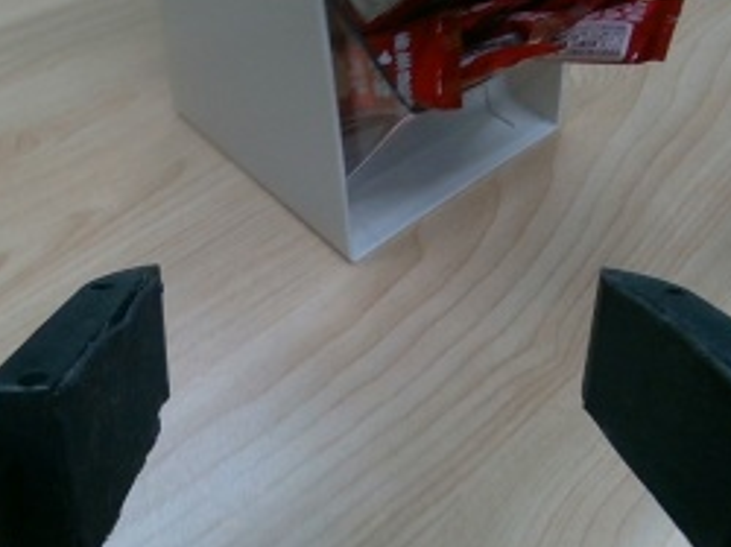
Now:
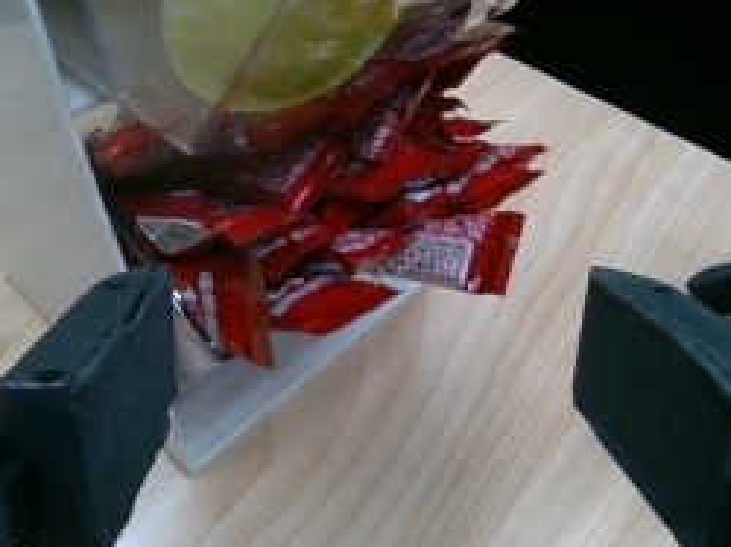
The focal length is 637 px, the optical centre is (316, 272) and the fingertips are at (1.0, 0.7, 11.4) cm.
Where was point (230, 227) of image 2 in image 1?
out of view
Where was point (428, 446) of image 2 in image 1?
[563, 254]
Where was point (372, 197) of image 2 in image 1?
out of view
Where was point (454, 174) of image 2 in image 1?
out of view
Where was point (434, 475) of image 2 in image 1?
[569, 276]
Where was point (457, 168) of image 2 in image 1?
out of view
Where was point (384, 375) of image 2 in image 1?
[520, 201]
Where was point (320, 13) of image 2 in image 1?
out of view
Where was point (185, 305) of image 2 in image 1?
[380, 68]
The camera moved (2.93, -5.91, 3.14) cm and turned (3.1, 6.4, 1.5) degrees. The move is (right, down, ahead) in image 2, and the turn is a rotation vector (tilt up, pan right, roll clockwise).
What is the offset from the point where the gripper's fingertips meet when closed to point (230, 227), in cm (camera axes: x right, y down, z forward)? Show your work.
Match in image 1: out of view, so can't triangulate
Depth by eye ≈ 13.7 cm
Right of the camera = (x − centre x) × depth ÷ focal length = (230 − 316) × 13.7 ÷ 637 = -1.8 cm
Down from the camera = (y − centre y) × depth ÷ focal length = (227 − 272) × 13.7 ÷ 637 = -1.0 cm
From the fingertips = (right, down, depth) − fingertips = (-1.8, -1.0, 13.7) − (1.0, 0.7, 11.4) = (-2.8, -1.7, 2.3) cm
If I closed now, would that point be between the fingertips? no
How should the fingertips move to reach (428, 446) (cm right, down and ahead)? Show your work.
Match in image 1: (563, 254)
Lens distortion: small
Without the rotation = (563, 254) rotated by (-3.1, -6.4, -1.5) degrees = (484, 283)
Shift in y = 283 − 446 = -163 px
Pixels from centre = 283 − 272 = 11 px
Depth = (focal length × move down − pixels from centre × move ahead) ÷ shift = (637 × (-5.91) − 11 × 3.14) ÷ (-163) = (-3764.67 − 34.54) ÷ (-163) = -3799.21 ÷ (-163) = 23.3 cm
Right of the camera = (x − centre x) × depth ÷ focal length = (428 − 316) × 23.3 ÷ 637 = 4.1 cm
Down from the camera = (y − centre y) × depth ÷ focal length = (446 − 272) × 23.3 ÷ 637 = 6.4 cm
From the fingertips = (right, down, depth) − fingertips = (4.1, 6.4, 23.3) − (1.0, 0.7, 11.4) = (3.1, 5.7, 11.9) cm
If I closed now, would that point be between the fingertips? no
